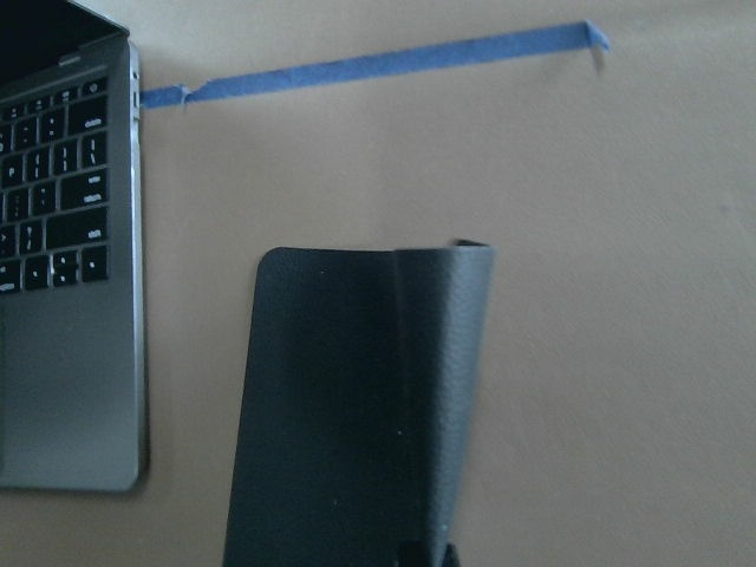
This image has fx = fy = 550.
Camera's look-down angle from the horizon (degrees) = 69°
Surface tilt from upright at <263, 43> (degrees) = 90°
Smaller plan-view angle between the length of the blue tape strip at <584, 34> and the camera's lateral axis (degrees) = 2°
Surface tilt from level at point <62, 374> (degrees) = 2°
